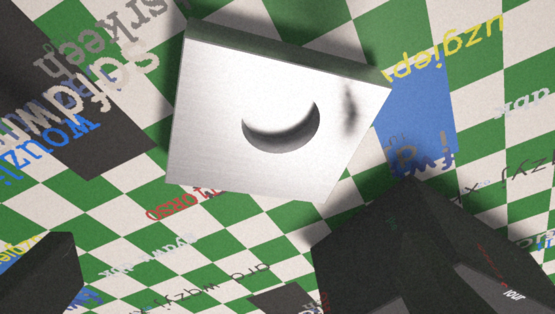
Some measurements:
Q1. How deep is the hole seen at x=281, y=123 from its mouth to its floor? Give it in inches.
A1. 0.4

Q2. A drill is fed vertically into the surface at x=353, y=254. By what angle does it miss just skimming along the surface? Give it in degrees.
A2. 0

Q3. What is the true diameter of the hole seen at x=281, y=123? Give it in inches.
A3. 1.1

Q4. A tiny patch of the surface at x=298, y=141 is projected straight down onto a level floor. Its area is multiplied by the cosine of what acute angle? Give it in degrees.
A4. 90

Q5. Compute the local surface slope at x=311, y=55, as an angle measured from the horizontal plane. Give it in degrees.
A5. 90

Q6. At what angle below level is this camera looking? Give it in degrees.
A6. 48

